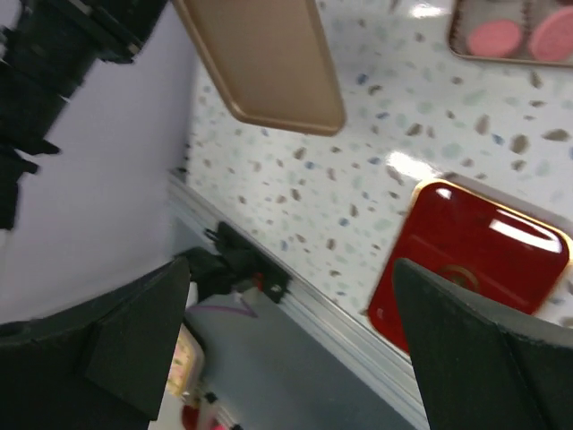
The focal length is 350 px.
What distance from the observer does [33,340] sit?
6.0 centimetres

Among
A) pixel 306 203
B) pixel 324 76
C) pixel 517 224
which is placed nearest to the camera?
pixel 324 76

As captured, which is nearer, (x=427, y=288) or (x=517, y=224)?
(x=427, y=288)

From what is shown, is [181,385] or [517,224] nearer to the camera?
[517,224]

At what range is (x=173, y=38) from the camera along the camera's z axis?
640 millimetres

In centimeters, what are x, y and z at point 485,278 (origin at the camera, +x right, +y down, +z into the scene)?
(22.0, 6.6, 40.1)

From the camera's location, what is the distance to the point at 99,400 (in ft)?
0.262

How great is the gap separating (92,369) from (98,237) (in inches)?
30.21

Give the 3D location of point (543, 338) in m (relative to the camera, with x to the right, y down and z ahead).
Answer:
(0.045, 0.021, 0.063)

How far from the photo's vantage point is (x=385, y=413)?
0.549 metres

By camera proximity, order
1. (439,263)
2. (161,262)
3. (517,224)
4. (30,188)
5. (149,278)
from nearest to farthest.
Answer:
(149,278) < (517,224) < (439,263) < (30,188) < (161,262)

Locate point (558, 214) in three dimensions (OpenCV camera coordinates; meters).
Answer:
(0.261, -0.006, 0.344)

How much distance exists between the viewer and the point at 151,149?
0.729 m

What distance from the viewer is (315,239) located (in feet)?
1.850

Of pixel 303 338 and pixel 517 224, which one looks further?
pixel 303 338

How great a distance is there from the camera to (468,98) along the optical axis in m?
0.371

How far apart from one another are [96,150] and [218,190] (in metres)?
0.233

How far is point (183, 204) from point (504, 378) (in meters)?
0.781

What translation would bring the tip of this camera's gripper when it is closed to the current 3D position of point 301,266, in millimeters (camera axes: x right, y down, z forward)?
(14, 60, 450)

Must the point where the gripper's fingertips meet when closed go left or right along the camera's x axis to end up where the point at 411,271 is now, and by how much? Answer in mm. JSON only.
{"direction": "right", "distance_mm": 43}

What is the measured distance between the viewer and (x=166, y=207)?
83.8cm

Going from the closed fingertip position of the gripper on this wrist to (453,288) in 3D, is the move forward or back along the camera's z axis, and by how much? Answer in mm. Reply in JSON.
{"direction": "back", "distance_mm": 45}

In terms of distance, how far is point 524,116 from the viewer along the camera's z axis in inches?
13.49

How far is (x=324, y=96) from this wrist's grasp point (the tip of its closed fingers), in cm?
20.2

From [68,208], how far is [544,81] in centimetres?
75.3

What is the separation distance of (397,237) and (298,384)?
1.271ft

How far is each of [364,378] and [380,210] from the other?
28.1cm
